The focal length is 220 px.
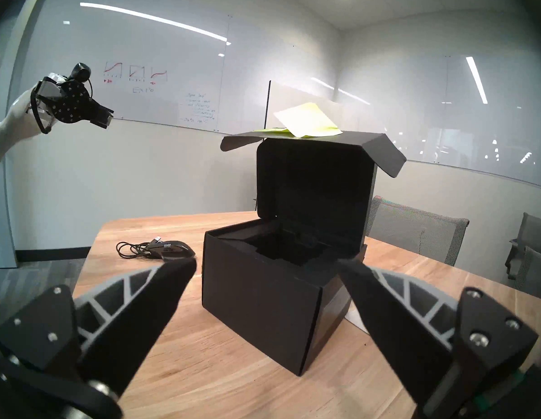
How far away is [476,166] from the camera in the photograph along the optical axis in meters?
1.842

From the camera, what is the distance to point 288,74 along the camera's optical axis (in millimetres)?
2539

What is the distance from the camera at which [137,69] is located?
161.7 cm

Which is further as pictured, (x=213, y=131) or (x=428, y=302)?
(x=213, y=131)

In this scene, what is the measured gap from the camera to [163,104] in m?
1.834

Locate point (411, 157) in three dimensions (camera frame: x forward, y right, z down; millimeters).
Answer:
(2374, 1617, -591)

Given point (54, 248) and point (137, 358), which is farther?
point (54, 248)

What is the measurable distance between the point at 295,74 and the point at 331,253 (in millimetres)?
2848

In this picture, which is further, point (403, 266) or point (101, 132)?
point (101, 132)

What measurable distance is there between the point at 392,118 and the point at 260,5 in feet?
6.609

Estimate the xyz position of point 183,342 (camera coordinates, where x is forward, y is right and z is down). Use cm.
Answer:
(32.2, -13.5, 21.0)

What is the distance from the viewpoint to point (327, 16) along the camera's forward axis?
8.334 ft

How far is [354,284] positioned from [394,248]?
0.923m

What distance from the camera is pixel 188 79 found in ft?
6.218

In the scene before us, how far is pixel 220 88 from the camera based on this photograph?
82.97 inches

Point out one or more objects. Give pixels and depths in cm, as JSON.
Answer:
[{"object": "black mouse", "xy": [174, 249], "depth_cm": 54.9}]

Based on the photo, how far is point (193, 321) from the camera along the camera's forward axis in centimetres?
37.2

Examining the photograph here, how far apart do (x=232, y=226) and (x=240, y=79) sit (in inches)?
89.73
